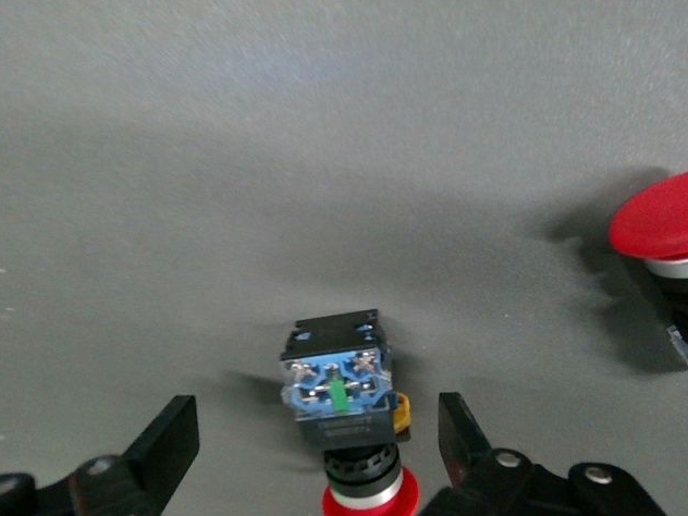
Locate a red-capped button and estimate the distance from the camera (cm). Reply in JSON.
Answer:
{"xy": [340, 404], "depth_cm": 13.8}

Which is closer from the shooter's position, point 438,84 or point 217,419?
point 438,84

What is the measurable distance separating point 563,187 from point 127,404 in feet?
0.636

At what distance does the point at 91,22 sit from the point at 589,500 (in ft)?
0.623

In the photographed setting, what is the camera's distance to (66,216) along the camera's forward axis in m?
0.157

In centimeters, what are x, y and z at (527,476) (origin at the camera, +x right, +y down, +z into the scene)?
(4.4, 5.2, 9.9)

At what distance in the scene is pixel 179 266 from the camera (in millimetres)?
160

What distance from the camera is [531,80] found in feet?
0.427

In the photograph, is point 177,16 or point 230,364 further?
point 230,364

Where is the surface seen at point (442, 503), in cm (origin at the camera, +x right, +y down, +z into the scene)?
(2.0, 5.0, 8.4)

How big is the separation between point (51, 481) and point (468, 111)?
247mm

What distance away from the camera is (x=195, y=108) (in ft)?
0.462

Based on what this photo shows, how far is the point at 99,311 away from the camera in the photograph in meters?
0.169

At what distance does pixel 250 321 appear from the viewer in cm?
16.5

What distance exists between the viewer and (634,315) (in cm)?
15.2

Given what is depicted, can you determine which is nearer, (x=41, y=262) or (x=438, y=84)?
(x=438, y=84)

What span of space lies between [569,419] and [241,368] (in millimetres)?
135

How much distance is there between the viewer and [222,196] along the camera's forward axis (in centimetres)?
15.0
